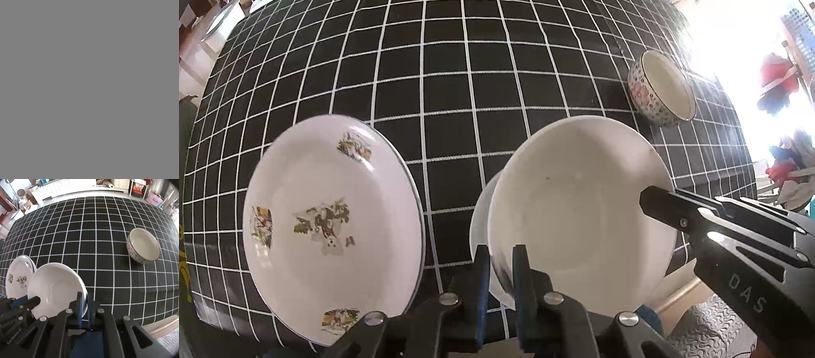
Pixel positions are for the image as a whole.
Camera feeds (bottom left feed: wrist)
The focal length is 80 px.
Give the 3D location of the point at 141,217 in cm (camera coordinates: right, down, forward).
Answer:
(23.4, -22.5, 26.7)

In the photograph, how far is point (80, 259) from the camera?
0.236 meters

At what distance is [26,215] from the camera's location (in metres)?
0.358

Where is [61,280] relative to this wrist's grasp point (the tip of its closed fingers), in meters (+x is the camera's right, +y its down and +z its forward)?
(-0.042, -0.021, 0.013)

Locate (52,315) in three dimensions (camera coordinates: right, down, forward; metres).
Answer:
(-0.071, 0.088, 0.131)

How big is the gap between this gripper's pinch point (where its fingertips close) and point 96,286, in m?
0.089

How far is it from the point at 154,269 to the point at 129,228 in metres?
0.164

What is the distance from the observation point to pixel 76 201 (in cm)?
32.2

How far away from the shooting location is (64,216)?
29.6 centimetres

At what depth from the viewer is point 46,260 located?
0.246 m

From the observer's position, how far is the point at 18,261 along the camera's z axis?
0.217 m

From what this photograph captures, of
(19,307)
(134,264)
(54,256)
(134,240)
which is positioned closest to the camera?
(19,307)

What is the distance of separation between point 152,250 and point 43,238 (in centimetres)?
36.2

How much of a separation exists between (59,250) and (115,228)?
20.0 cm

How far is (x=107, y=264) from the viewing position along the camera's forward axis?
8.90 inches

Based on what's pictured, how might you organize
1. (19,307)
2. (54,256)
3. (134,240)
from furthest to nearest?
(54,256) → (134,240) → (19,307)

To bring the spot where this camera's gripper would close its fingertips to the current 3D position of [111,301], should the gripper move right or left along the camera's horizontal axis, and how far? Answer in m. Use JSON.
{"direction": "right", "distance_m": 0.063}

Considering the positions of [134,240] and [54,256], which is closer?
[134,240]

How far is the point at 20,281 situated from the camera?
22.0 cm

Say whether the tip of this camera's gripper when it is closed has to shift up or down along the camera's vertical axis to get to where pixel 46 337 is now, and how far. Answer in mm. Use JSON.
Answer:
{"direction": "down", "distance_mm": 17}

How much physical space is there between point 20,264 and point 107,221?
1.142 feet

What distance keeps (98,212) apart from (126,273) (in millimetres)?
255

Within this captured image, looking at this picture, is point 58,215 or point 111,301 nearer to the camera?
point 111,301

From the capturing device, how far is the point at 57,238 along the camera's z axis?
0.265 meters

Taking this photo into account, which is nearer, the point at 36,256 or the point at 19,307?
the point at 19,307

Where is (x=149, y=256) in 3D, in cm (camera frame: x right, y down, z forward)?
(15.6, -3.4, 17.5)

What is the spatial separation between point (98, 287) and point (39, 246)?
253mm
